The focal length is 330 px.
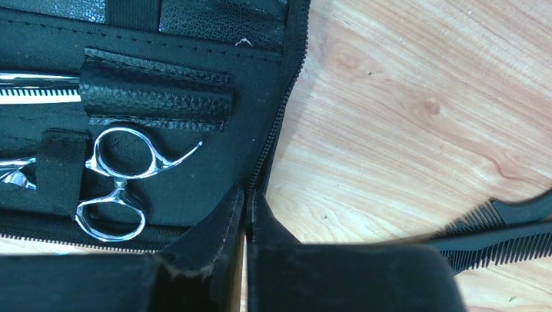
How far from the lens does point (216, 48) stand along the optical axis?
0.122m

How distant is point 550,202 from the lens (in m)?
0.179

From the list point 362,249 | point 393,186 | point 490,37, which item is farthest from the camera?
point 393,186

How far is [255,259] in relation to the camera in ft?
0.111

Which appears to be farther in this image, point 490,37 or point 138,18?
point 490,37

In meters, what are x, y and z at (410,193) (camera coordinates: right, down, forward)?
(0.067, 0.019, 0.169)

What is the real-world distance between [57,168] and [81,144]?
0.047ft

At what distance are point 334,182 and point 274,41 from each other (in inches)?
2.87

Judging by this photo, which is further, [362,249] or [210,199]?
[210,199]

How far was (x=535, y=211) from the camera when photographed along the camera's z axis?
18.1cm

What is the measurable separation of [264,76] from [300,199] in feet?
0.212

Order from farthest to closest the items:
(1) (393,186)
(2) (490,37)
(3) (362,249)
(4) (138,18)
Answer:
(1) (393,186) > (2) (490,37) > (4) (138,18) > (3) (362,249)

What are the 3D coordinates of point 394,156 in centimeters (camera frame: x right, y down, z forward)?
(5.6, 0.0, 15.8)

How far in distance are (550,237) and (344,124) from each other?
0.468ft

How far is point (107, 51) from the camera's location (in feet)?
0.385

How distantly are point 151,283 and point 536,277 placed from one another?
0.833 feet

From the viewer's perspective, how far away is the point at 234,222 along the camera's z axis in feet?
0.331

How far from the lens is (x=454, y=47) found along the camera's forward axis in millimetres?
137

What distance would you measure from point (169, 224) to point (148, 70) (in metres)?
0.073

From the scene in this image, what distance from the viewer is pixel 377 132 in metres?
0.151

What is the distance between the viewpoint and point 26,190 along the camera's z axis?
0.136 metres

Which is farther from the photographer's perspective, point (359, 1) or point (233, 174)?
point (233, 174)

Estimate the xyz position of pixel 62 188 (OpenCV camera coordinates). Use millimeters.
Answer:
(-90, 14, 134)
